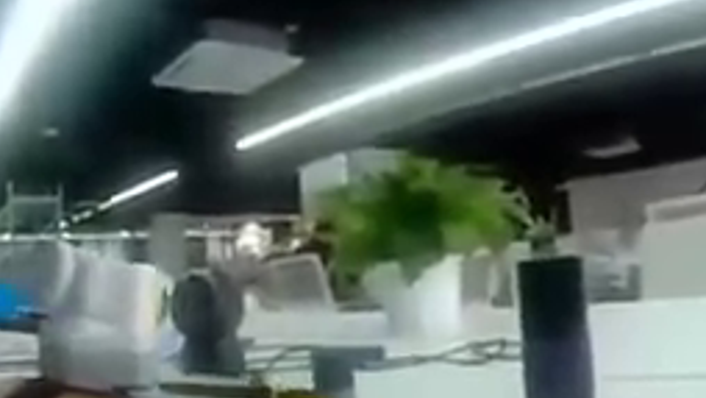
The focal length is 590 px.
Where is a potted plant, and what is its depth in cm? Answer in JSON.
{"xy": [418, 215], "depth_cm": 95.1}
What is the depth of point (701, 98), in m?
4.916
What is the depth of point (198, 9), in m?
3.346
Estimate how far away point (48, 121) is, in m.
4.316
